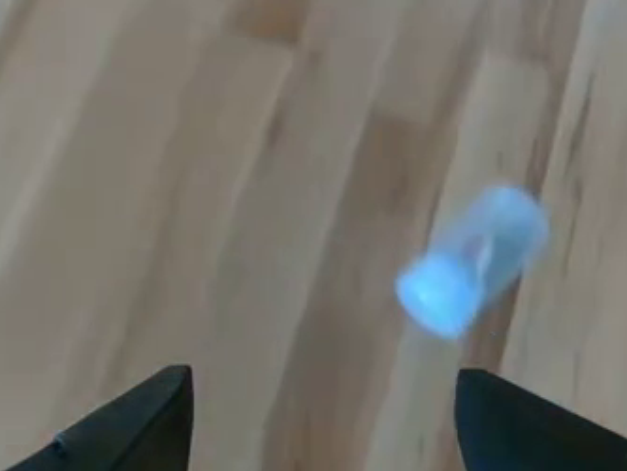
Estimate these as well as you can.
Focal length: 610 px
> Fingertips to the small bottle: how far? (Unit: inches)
6.2in from the fingertips.
